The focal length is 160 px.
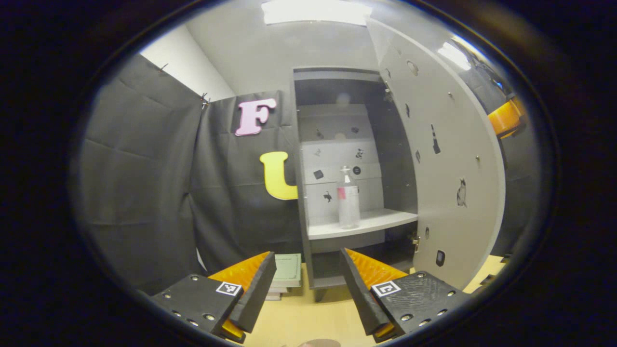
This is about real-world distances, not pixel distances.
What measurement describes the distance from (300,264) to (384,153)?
698 millimetres

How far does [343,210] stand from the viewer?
43.7 cm

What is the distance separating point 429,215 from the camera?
1.119ft

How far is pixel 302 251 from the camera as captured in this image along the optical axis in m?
0.83

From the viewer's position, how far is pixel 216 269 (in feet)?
2.54

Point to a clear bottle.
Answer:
[348, 203]

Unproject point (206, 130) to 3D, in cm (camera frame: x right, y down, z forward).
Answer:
(-75.6, -38.3, 93.3)

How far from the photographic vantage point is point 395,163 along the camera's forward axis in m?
0.56

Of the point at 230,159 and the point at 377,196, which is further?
the point at 230,159

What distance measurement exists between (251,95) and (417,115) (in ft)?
3.95

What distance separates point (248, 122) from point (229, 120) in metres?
0.16

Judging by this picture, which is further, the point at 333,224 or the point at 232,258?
the point at 232,258

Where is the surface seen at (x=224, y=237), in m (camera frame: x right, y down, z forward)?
(-0.548, 0.468, 0.842)

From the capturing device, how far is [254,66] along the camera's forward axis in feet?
5.67

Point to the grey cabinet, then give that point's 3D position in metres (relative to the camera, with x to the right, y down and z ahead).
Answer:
(338, 86), at (0.129, -0.423, 0.539)

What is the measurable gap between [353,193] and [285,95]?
105.4 cm

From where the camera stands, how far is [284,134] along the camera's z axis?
0.99 m

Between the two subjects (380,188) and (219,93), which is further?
(219,93)

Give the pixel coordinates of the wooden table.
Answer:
[308,318]

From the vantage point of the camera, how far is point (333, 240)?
0.66 m
